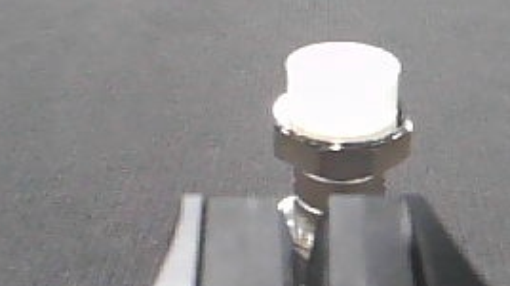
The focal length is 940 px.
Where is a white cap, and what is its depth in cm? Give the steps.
Pixel: (339, 98)
Edge pixels: (289, 89), (397, 95)
Apparent span = √((397 - 289)² + (95 - 89)²) = 108 px
Actual span ≈ 3.3 cm
Distance = focal length · actual span / apparent span = 940 · 3.3 / 108 = 28.7 cm
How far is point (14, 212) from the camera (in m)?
0.423
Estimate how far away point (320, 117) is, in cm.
27.4
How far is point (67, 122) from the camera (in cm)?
50.7
